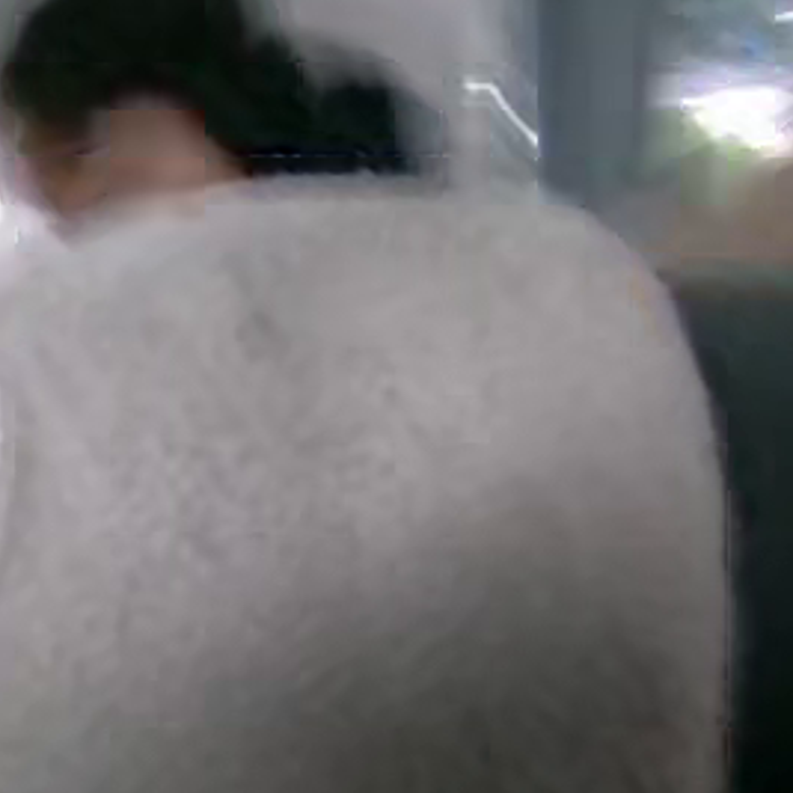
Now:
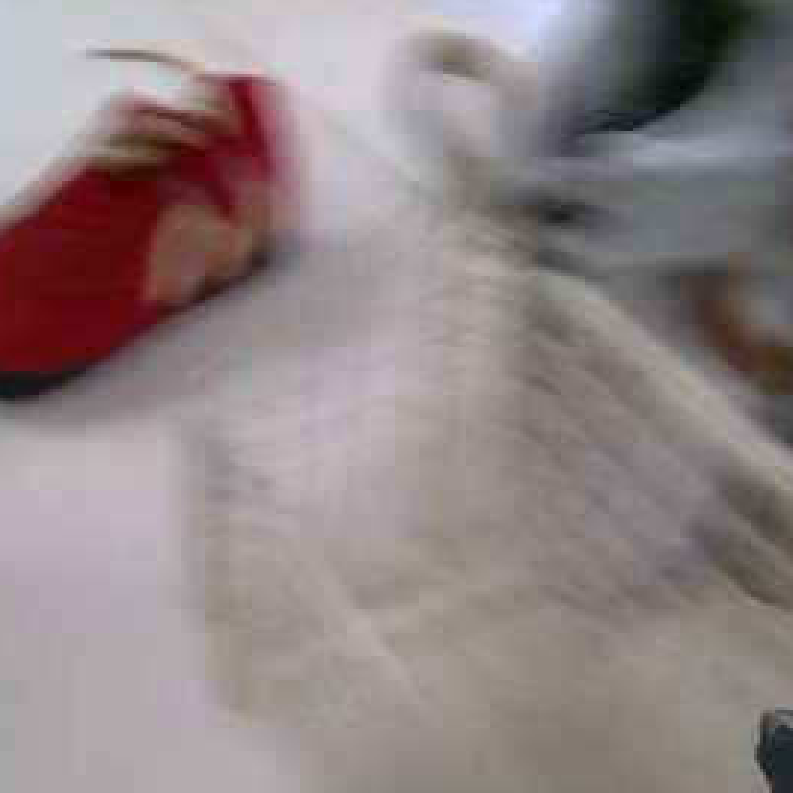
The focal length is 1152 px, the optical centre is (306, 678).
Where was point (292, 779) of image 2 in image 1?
out of view
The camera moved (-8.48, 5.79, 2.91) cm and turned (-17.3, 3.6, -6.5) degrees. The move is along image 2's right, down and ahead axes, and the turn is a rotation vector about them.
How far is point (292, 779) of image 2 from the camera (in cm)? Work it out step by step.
Match in image 1: out of view, so can't triangulate
Depth ≈ 28.9 cm
